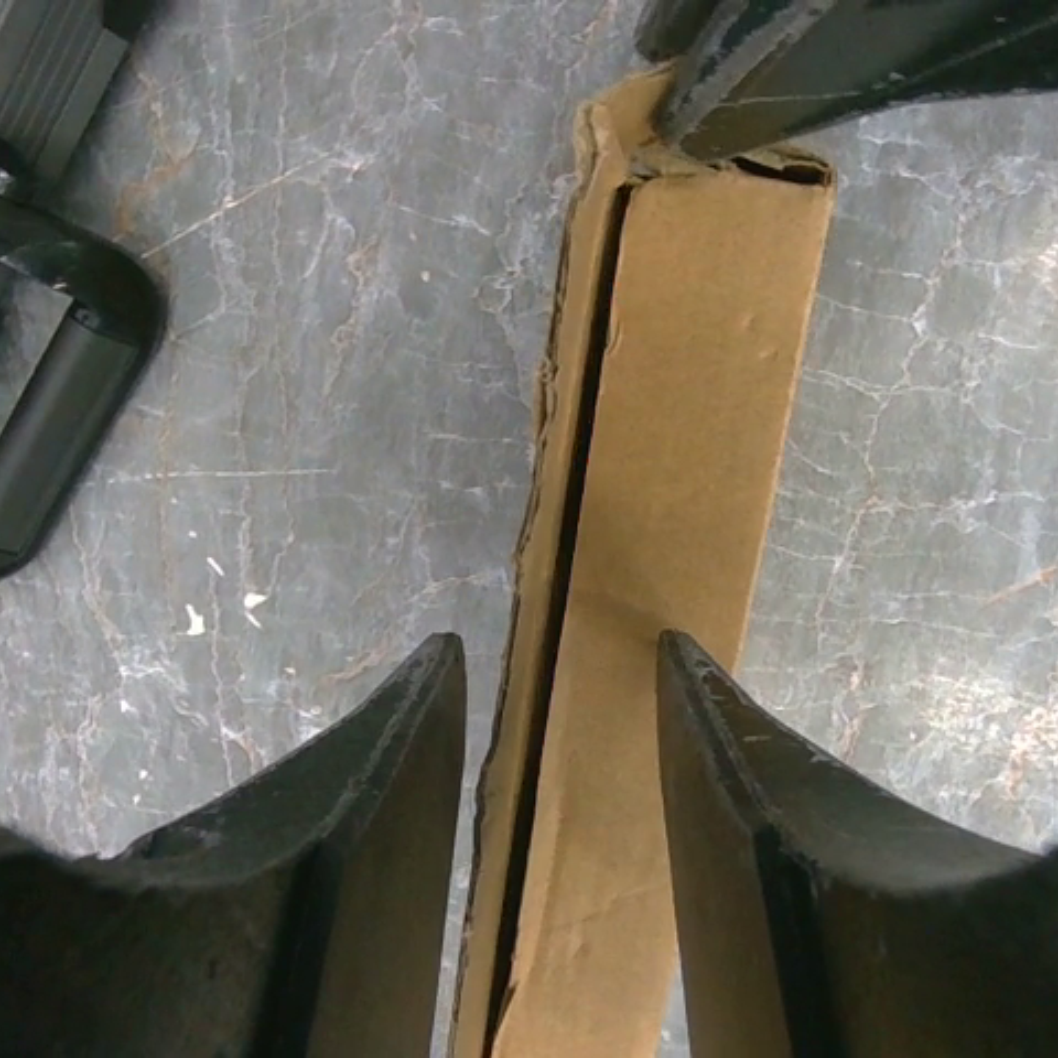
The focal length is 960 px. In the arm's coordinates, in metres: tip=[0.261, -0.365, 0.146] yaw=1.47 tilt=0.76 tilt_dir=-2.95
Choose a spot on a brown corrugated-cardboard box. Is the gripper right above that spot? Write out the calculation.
Brown corrugated-cardboard box: at (695, 236)
Spot straight below the gripper: (563, 645)
Error right in the image ≈ 0.020 m
Error up in the image ≈ 0.062 m
Image right, in the arm's axes = (cos(yaw), sin(yaw)) = (cos(1.47), sin(1.47)) = (0.101, 0.995)
Image up, in the arm's axes = (-sin(yaw), cos(yaw)) = (-0.995, 0.101)
Move = error right * image right + error up * image up = 0.020 * (0.101, 0.995) + 0.062 * (-0.995, 0.101) = (-0.060, 0.026) m
Target = tip + move = (0.261, -0.365) + (-0.060, 0.026) = (0.201, -0.339) m
Distance to move = sqrt((-0.060)^2 + 0.026^2) = 0.065 m
Lined up (within 0.02 m)? 0.065 >= 0.02, so no
